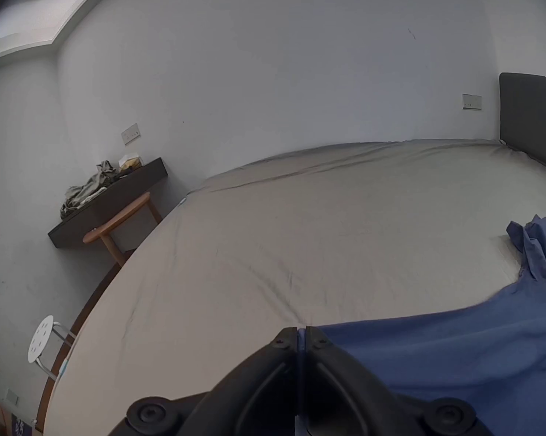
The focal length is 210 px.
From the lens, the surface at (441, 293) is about 9 in away.
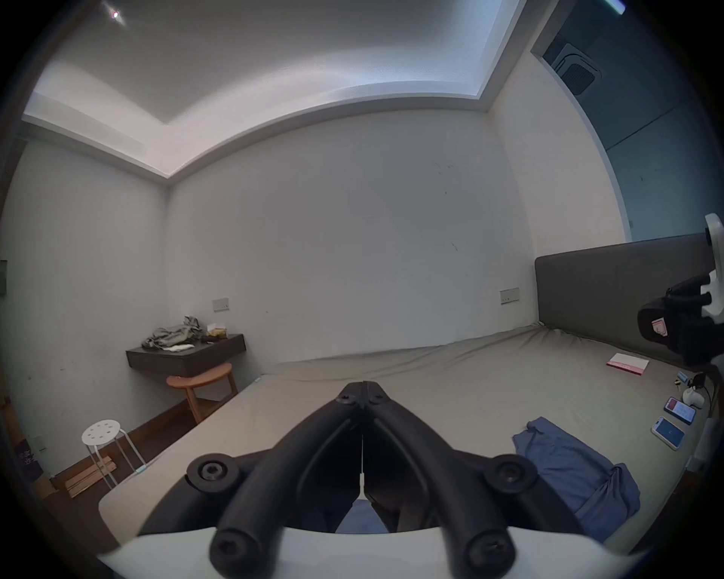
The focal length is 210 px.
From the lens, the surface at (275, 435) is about 24 in away.
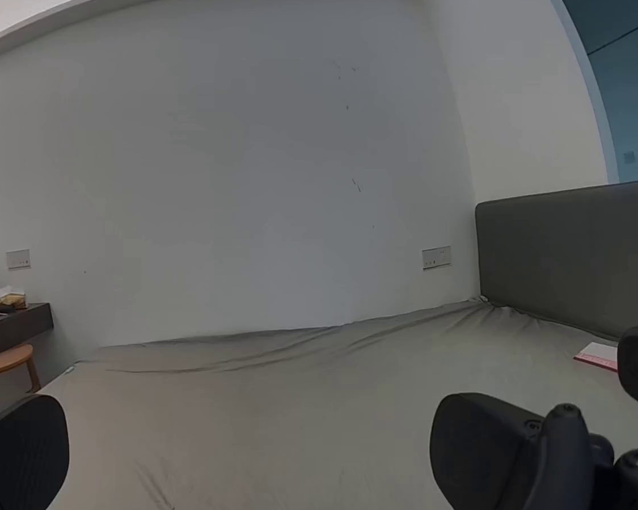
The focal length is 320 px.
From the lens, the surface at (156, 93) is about 51 in away.
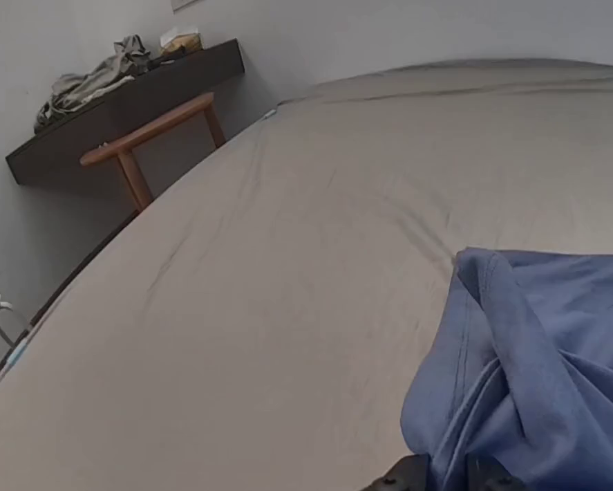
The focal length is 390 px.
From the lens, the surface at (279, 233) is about 20 in away.
